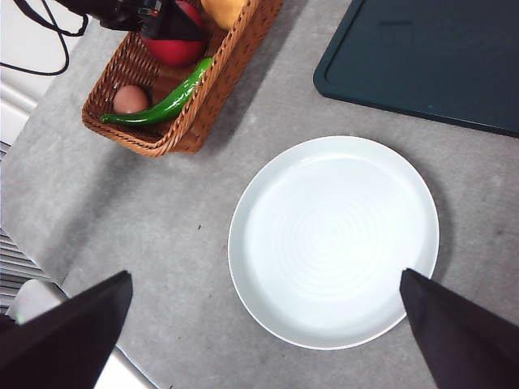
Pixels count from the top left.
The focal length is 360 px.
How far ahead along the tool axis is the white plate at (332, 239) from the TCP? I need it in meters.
0.179 m.
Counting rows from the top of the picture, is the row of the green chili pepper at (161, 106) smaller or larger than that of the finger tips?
Smaller.
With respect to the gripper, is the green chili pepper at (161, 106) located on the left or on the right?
Left.
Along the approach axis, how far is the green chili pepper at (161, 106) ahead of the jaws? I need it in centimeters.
35.2 cm.
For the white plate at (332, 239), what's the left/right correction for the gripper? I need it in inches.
Right 2.3 in.
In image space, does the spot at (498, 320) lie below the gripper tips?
Yes.
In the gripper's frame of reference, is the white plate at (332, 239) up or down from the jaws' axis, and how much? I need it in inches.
Down 3.2 in.
